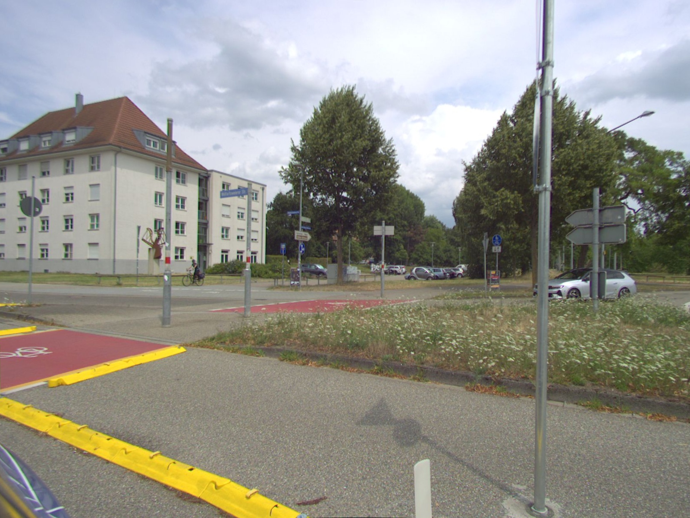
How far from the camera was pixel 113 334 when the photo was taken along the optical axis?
8240 mm

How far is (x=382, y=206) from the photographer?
1027 inches

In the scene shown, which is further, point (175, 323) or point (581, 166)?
point (581, 166)

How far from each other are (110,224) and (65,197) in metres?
7.25

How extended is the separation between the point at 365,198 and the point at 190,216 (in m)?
30.0

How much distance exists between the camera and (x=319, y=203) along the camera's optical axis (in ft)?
86.5

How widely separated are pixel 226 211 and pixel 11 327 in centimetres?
4668

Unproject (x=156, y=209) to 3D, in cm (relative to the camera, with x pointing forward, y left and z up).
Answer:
(4478, 1930, 494)

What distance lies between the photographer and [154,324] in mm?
9631

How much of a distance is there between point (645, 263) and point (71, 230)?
87.3 m

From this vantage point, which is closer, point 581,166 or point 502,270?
point 581,166

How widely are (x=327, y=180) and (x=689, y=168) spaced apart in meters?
28.9

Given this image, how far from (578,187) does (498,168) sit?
420 cm

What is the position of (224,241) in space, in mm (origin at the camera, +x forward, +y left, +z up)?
(53832, 14946, 2128)

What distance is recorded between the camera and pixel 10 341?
25.2 ft

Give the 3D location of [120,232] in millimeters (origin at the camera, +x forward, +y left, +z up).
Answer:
(41277, 21059, 2406)

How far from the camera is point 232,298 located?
1834 centimetres

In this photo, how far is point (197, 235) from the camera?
49.8 m

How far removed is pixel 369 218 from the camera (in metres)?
25.5

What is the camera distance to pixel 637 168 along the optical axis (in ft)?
115

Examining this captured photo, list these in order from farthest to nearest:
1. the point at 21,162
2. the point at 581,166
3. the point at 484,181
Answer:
1. the point at 21,162
2. the point at 484,181
3. the point at 581,166

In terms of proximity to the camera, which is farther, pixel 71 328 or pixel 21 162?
pixel 21 162

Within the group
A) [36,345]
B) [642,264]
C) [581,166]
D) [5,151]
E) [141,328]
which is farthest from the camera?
[642,264]
